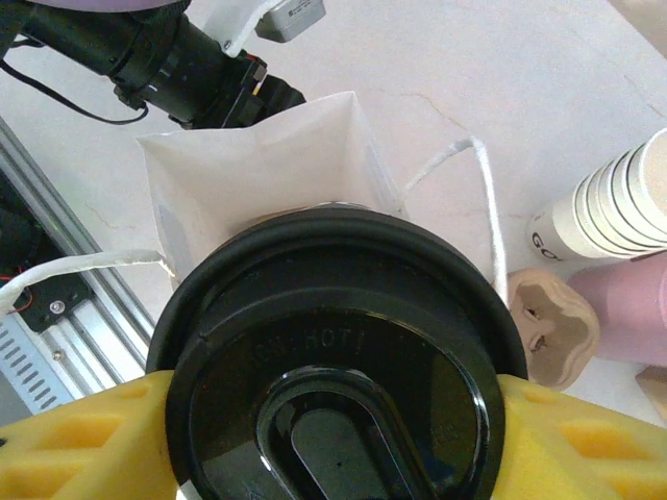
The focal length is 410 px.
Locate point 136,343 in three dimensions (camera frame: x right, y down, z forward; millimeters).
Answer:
(-208, 99, 433)

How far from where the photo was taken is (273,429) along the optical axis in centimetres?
7.7

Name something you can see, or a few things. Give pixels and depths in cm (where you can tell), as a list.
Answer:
- open bag (251,167)
- takeout coffee (334,332): 7.3 cm

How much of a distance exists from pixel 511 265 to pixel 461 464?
43.3 centimetres

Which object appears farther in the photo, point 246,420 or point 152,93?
point 152,93

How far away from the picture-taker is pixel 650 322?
1.126 ft

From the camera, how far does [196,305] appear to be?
90mm

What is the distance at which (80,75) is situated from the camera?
482 millimetres

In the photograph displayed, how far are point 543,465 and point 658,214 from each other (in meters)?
0.304

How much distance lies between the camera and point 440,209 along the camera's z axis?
47.7 cm

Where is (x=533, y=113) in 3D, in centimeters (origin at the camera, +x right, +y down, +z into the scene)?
(25.0, -17.0, 50.5)

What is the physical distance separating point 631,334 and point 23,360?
1.967ft

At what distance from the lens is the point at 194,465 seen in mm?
80

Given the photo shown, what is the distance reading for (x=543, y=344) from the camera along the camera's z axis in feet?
1.366

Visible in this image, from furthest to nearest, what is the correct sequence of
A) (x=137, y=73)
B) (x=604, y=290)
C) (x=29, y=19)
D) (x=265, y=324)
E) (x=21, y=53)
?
(x=21, y=53)
(x=604, y=290)
(x=137, y=73)
(x=29, y=19)
(x=265, y=324)

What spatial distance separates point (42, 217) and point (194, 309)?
1.531 ft

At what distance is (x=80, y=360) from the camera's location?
1.403ft

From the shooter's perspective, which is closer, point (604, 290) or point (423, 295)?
point (423, 295)
